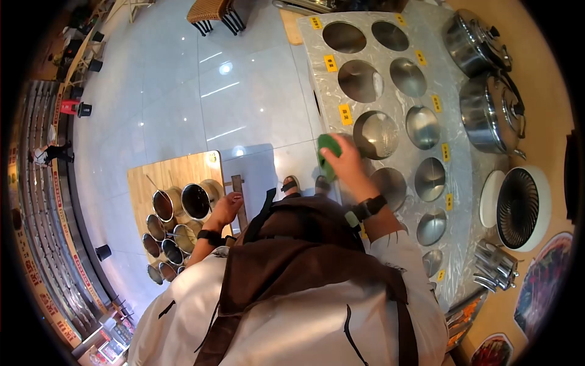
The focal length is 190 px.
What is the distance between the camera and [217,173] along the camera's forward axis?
2.620 feet

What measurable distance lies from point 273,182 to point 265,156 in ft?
0.645

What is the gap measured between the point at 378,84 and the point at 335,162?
0.422 m

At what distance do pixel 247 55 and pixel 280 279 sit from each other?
1650 millimetres

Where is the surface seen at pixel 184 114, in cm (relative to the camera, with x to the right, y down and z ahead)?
(-93.3, -53.3, 133.1)

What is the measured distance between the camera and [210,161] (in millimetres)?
797

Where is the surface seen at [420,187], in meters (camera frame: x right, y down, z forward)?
(0.537, 0.043, 0.667)

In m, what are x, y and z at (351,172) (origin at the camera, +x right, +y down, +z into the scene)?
(0.126, -0.009, 0.402)

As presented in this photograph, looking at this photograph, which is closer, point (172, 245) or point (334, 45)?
point (334, 45)

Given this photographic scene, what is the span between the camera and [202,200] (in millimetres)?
805

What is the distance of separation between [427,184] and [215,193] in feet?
3.075

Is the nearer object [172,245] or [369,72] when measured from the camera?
[369,72]

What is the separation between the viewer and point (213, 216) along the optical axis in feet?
1.442

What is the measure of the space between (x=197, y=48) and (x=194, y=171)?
1391 millimetres

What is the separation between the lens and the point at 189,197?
754 millimetres

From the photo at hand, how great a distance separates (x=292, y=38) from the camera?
667 millimetres

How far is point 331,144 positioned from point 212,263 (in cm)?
35.5

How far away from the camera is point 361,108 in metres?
0.502

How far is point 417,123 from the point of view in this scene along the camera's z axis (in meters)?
0.589

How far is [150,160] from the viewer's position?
1471 mm
